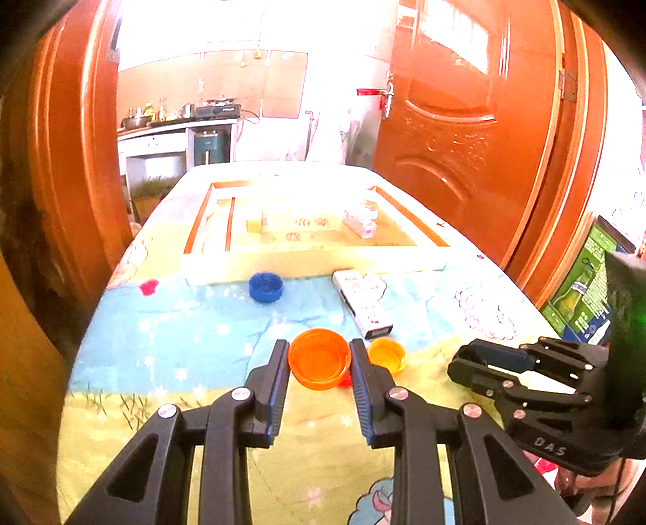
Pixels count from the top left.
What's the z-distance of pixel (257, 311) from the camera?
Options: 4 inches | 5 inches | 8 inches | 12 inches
8 inches
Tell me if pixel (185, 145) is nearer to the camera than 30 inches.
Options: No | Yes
No
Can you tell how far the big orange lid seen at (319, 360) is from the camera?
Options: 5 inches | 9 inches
5 inches
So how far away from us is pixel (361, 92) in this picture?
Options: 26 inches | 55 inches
55 inches
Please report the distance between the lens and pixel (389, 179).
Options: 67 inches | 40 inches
40 inches
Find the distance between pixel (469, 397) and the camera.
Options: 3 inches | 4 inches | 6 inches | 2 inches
6 inches
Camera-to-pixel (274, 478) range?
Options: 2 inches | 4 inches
4 inches
